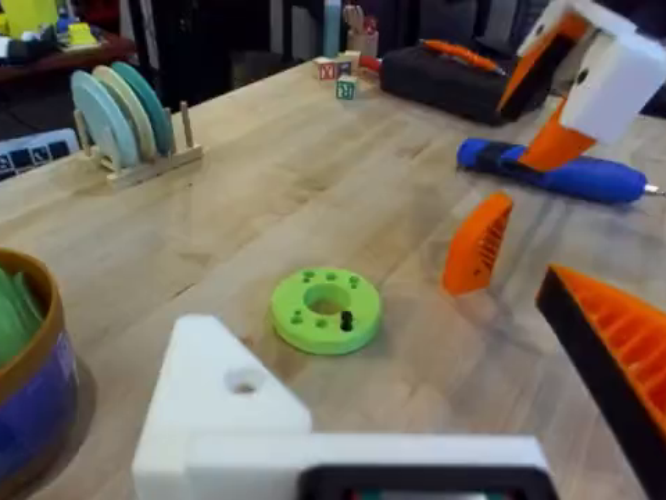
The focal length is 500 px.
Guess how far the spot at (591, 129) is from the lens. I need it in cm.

About 31.2 centimeters

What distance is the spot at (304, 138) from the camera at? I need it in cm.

About 71.3 centimeters

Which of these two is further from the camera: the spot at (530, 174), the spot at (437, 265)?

The spot at (530, 174)

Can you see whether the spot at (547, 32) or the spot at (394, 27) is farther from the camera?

The spot at (394, 27)

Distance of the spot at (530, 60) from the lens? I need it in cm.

About 41.7 centimeters

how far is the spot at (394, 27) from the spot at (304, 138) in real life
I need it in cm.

About 103.8 centimeters

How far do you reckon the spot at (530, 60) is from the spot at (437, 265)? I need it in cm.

About 19.0 centimeters

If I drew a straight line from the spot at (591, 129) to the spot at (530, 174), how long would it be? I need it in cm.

About 30.3 centimeters

